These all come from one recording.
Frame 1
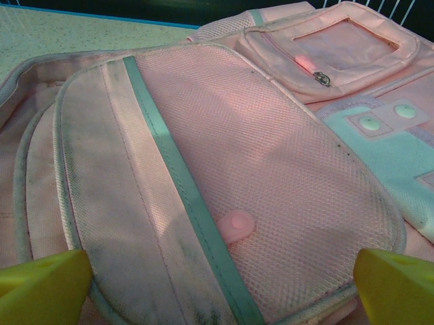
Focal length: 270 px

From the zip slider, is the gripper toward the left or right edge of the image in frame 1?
Left.
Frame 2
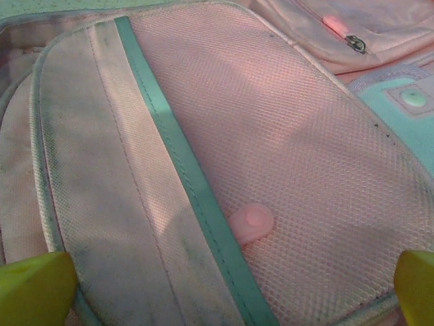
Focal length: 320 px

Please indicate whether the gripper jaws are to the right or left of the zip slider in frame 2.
Left.
